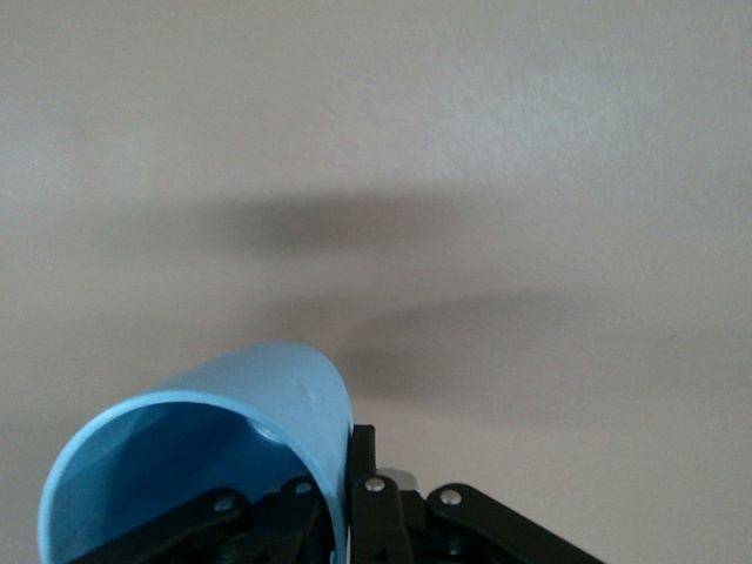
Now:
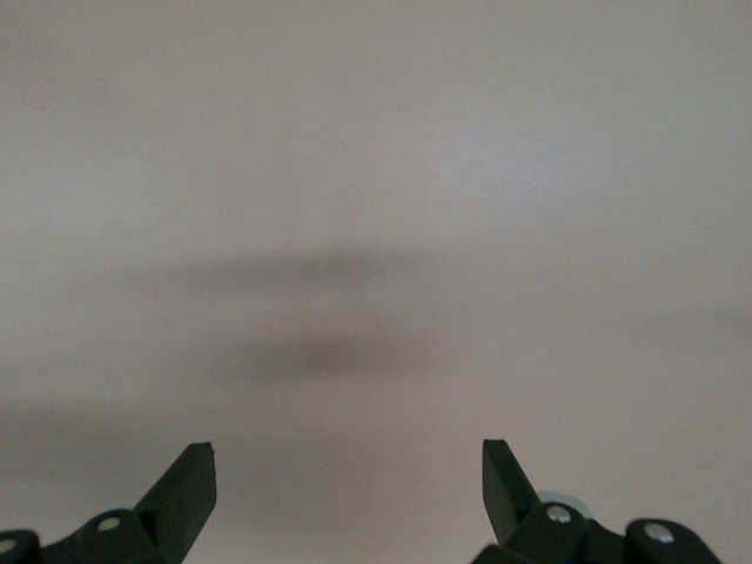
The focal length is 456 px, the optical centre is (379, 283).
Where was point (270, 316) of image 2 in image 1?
[49, 358]
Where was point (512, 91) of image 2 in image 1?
out of view
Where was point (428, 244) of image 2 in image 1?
[285, 249]
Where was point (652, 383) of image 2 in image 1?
[660, 483]
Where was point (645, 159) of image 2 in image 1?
[673, 97]
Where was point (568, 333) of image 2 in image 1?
[522, 400]
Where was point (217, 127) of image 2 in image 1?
out of view
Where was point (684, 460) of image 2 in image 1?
out of view
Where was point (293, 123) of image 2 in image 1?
[38, 30]
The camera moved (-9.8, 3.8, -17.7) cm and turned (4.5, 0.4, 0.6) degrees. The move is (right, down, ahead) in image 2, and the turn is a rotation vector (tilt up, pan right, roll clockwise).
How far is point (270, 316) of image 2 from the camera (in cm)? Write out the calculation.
Match in image 1: (49, 358)
Lens distortion: small
Corrected for the turn = (49, 358) rotated by (-4.5, -0.4, -0.6) degrees = (40, 399)
Shift in x = 40 - 270 = -230 px
Pixels from centre = 40 - 379 = -339 px
Depth = (focal length × move right - pixels from centre × move ahead) / shift = (456 × (-9.8) - (-339) × (-17.7)) / (-230) = (-4468.8 - 6000.3) / (-230) = -10469.1 / (-230) = 45.5 cm
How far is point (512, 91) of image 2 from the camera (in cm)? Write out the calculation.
Match in image 1: out of view, so can't triangulate
Depth by eye ≈ 39.4 cm
